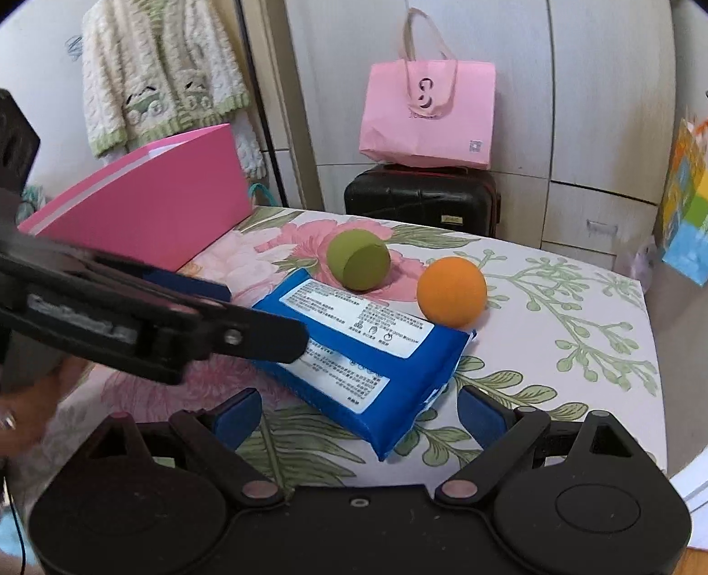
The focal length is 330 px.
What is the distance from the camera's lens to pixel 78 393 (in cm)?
18.0

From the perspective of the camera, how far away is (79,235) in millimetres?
196

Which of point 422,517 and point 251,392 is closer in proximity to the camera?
point 422,517

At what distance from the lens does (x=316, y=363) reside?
16.0cm

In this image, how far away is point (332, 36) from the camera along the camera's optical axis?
29.04 inches

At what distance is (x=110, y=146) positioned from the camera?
0.723m

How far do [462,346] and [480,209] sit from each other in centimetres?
59.5

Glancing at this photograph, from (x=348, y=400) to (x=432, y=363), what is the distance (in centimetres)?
4.2

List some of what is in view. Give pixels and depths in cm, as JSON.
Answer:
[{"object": "pink paper shopping bag", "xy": [428, 117], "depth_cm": 68.0}, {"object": "black hard-shell suitcase", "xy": [422, 198], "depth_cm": 71.0}]

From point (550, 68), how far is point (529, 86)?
0.259 ft

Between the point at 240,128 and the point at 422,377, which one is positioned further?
the point at 240,128

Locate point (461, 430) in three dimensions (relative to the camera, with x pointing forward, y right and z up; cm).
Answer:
(13.7, 4.9, -6.4)

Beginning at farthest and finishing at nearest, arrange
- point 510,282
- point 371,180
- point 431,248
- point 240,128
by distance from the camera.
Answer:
point 240,128, point 371,180, point 431,248, point 510,282

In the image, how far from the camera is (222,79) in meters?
0.897

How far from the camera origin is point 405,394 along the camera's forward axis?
139 mm

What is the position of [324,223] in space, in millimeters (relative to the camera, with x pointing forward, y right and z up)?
(318, -28, 61)

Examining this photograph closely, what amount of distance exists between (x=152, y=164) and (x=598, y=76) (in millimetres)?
892

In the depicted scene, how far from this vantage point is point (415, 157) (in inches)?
28.71
